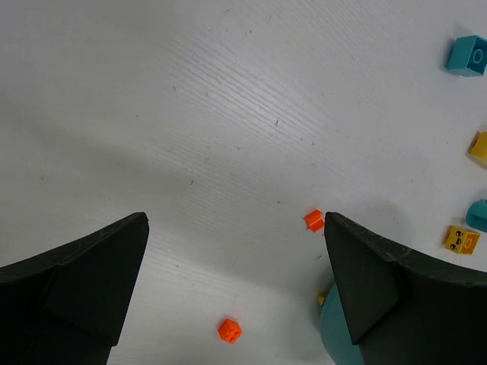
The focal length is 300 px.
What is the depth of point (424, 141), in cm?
33.2
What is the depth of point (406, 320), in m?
0.074
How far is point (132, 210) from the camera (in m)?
0.231
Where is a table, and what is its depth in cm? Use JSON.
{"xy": [190, 99], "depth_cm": 22.4}
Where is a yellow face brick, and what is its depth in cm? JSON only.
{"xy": [462, 239], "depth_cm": 38.0}
